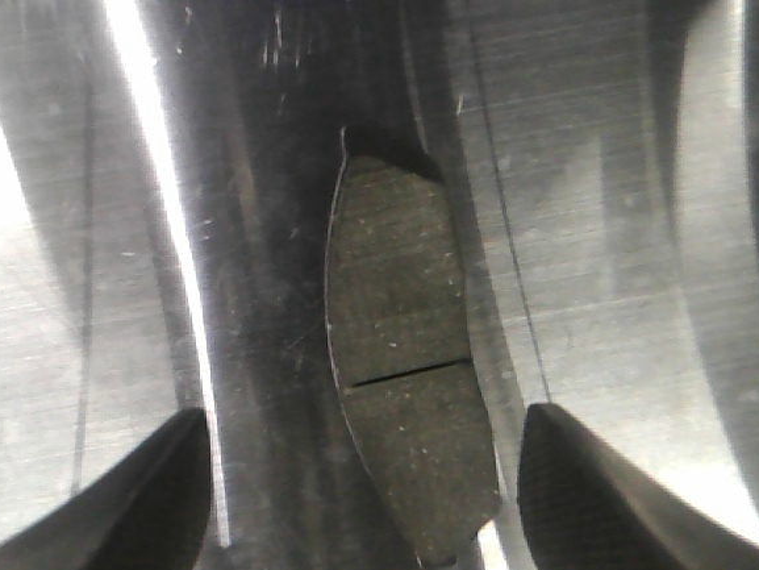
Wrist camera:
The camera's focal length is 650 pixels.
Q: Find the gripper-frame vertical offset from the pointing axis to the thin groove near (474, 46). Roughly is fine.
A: Up: 7 centimetres
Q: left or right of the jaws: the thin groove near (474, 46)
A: Right
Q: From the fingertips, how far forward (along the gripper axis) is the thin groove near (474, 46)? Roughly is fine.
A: Approximately 8 centimetres
